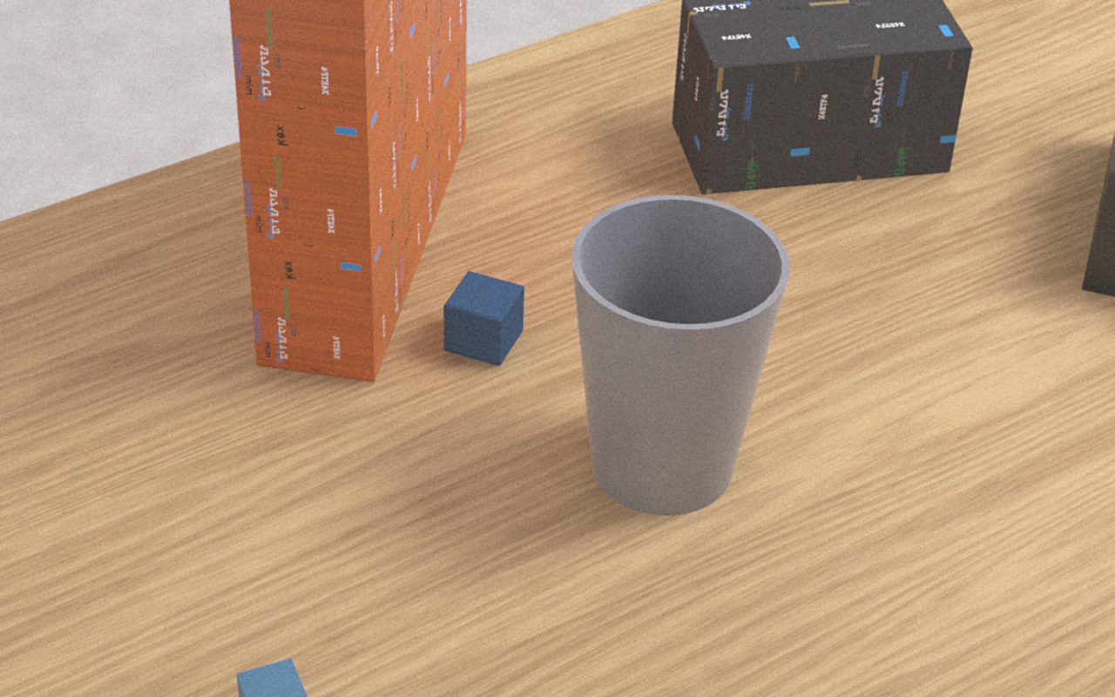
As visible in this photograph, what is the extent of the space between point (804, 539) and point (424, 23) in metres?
0.28

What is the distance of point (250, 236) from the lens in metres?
0.88

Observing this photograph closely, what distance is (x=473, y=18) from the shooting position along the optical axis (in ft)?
9.38

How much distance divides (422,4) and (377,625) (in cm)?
27.0

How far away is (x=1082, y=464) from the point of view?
897 mm

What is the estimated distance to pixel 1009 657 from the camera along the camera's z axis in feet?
2.67

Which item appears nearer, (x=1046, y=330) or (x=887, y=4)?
(x=1046, y=330)

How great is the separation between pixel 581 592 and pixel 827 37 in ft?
1.06

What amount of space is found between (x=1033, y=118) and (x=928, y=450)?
0.27 metres

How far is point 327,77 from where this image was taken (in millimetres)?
823

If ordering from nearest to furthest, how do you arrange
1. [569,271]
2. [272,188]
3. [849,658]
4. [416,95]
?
[849,658]
[272,188]
[416,95]
[569,271]

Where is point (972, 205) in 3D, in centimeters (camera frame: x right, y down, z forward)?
(20.2, -7.0, 103.6)

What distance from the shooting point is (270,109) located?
83.7 centimetres

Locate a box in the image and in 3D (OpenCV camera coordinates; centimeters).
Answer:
(817, 91), at (12.3, -12.2, 100.7)

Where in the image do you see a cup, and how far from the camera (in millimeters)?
(672, 373), 803 millimeters

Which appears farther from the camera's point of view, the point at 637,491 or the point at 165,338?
the point at 165,338

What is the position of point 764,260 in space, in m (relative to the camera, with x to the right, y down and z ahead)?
(0.081, -0.035, 0.837)

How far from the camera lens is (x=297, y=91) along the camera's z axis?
83.0 cm

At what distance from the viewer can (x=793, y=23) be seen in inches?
40.09
